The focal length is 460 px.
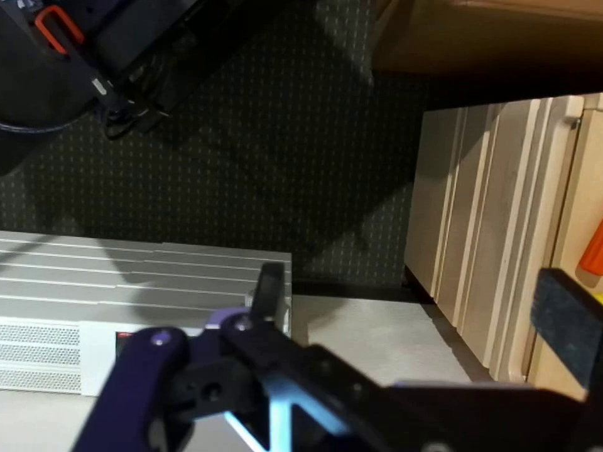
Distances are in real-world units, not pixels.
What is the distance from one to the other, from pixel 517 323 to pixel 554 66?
49.3cm

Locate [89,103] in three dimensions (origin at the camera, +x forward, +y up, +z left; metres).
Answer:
(0.489, 0.126, 0.217)

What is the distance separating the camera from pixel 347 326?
1.038 meters

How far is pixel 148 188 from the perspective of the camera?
126.2 centimetres

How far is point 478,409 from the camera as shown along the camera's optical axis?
0.285ft

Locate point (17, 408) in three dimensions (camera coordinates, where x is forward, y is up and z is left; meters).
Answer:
(0.672, -0.257, 0.397)

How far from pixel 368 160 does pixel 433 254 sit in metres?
0.359

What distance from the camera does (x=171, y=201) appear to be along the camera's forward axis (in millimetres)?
1271

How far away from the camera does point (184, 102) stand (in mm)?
1214

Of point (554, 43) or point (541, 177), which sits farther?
point (554, 43)

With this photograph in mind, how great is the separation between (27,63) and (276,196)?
82.2cm

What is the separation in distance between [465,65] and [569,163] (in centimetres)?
44.6

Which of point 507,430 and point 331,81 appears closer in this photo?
point 507,430

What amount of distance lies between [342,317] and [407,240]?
321 mm

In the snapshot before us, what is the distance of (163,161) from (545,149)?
959 mm

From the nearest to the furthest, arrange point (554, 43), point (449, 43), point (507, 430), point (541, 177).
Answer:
point (507, 430) < point (541, 177) < point (554, 43) < point (449, 43)

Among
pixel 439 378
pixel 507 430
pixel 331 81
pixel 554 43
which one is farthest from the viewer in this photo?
pixel 331 81

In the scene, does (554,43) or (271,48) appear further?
(271,48)

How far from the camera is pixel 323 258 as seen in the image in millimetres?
1310

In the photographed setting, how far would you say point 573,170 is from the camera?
20.81 inches

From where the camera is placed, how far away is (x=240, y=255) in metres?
1.074

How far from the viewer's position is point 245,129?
1.232 metres

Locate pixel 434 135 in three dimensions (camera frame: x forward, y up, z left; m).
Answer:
(1.083, 0.215, -0.319)
